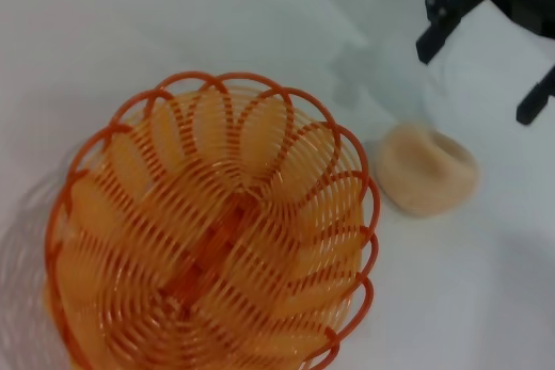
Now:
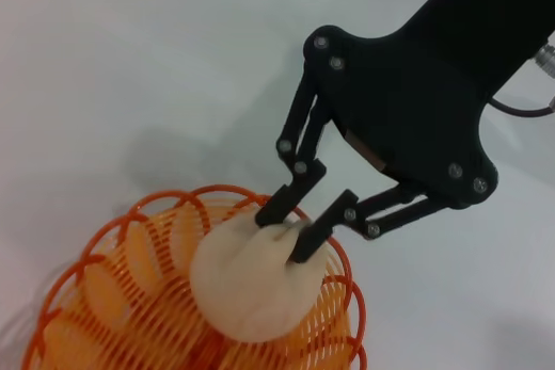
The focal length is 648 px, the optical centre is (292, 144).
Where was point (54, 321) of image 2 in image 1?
[82, 180]
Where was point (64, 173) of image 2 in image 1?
[90, 54]
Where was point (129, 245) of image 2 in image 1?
[154, 122]
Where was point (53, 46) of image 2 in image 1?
out of view
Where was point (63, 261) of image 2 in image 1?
[88, 136]
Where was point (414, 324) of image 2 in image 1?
[423, 228]
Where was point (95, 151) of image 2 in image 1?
[120, 36]
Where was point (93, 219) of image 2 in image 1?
[117, 100]
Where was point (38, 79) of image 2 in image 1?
out of view
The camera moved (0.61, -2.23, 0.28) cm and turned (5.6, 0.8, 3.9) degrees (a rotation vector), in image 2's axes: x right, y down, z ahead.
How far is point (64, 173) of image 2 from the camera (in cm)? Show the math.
Same point in image 1: (90, 54)
Lens distortion: small
Corrected for the turn = (90, 54) rotated by (-5.6, -0.8, -3.9) degrees = (78, 132)
Shift in y = 132 - 173 = -41 px
Pixels from centre = 132 - 144 = -12 px
Depth = (focal length * move down - pixels from centre * move ahead) / shift = (648 * (-2.23) - (-12) * 0.28) / (-41) = (-1445.04 - (-3.36)) / (-41) = -1441.68 / (-41) = 35.2 cm
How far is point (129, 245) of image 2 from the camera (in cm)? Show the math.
Same point in image 1: (154, 122)
Lens distortion: small
Corrected for the turn = (154, 122) rotated by (-5.6, -0.8, -3.9) degrees = (145, 195)
Shift in y = 195 - 245 = -50 px
Pixels from centre = 195 - 144 = 51 px
Depth = (focal length * move down - pixels from centre * move ahead) / shift = (648 * (-2.23) - 51 * 0.28) / (-50) = (-1445.04 - 14.28) / (-50) = -1459.32 / (-50) = 29.2 cm
